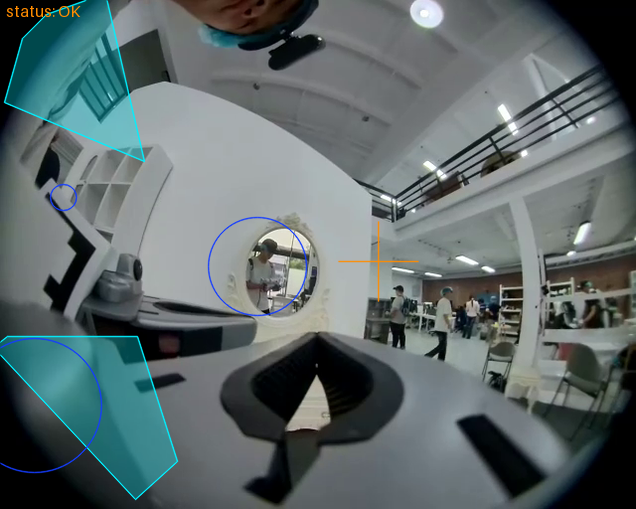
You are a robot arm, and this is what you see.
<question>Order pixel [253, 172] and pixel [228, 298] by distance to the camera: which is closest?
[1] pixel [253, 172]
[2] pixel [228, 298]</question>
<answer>2</answer>
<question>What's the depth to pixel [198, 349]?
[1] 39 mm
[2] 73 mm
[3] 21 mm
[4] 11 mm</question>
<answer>2</answer>
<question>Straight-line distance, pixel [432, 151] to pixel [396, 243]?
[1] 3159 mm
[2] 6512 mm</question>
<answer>1</answer>
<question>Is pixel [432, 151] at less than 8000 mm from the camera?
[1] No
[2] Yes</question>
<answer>2</answer>
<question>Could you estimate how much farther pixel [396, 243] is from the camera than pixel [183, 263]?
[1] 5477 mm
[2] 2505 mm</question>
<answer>2</answer>
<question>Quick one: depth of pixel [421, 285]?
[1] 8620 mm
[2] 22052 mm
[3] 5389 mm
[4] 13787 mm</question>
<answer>3</answer>
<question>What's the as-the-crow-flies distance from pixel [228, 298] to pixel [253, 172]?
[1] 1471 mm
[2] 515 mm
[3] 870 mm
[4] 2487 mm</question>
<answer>3</answer>
